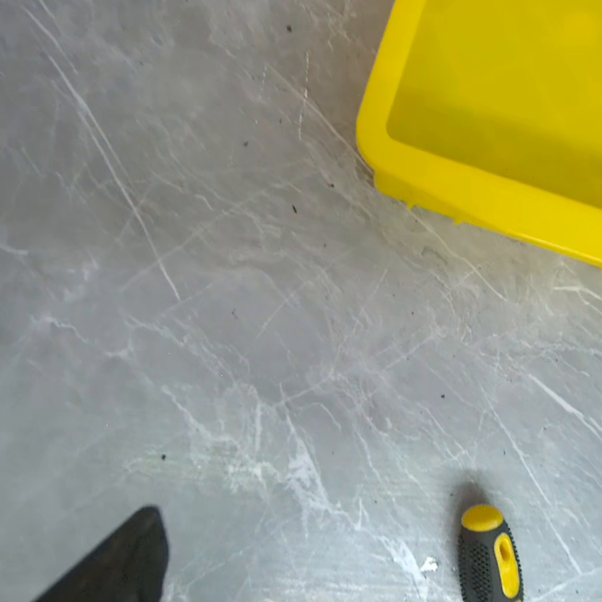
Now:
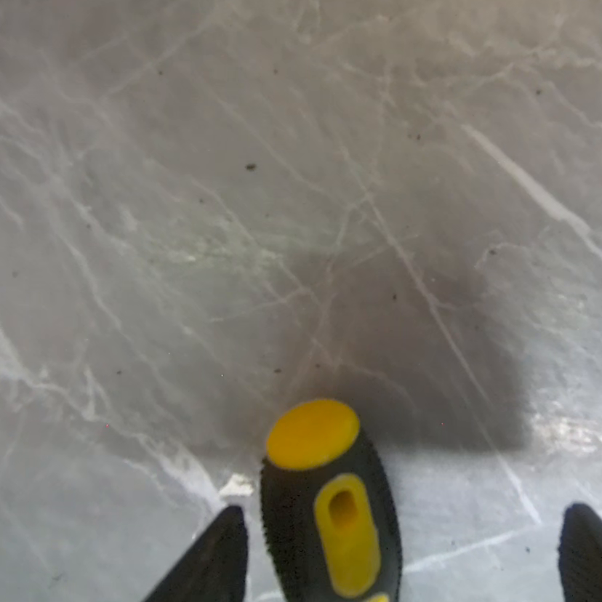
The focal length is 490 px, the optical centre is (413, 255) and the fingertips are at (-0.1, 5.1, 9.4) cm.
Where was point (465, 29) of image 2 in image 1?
[526, 337]
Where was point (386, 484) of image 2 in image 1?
[514, 546]
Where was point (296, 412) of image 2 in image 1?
[472, 509]
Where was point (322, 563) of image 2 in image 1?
[498, 577]
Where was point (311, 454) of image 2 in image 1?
[488, 524]
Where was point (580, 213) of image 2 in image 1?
[578, 409]
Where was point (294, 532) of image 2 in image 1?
[481, 565]
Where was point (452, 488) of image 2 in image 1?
[536, 556]
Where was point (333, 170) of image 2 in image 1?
[477, 396]
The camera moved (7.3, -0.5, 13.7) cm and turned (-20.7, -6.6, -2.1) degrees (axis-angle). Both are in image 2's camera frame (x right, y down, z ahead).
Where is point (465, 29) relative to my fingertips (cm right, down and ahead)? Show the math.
Same point in image 1: (526, 337)
Lens distortion: small, but non-square pixels can throw off triangulation
Depth by eye: about 9.3 cm
Right of the camera: about 1.0 cm
Down from the camera: about -4.0 cm
Offset = (right, down, depth) - fingertips = (1.0, -4.0, 9.3) - (-0.1, 5.1, 9.4) = (1.1, -9.1, -0.1) cm
Would closing now pinch that exact spot? no
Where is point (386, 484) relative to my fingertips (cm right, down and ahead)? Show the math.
Same point in image 1: (514, 546)
Lens distortion: small
With the camera's turn undone = (514, 546) rotated by (20.7, 6.6, 2.1) degrees = (551, 350)
Disparity in x = 551 - 386 = 165 px
Pixels from centre = 551 - 413 = 138 px
Depth = (focal length * move right - pixels from centre * move ahead) / disparity = (490 * 7.3 - 138 * 13.7) / 165 = (3577 - 1890.6) / 165 = 1686.4 / 165 = 10.2 cm
Right of the camera: about -0.6 cm
Down from the camera: about 4.4 cm
Offset = (right, down, depth) - fingertips = (-0.6, 4.4, 10.2) - (-0.1, 5.1, 9.4) = (-0.5, -0.7, 0.8) cm
Would closing now pinch that exact spot? maybe
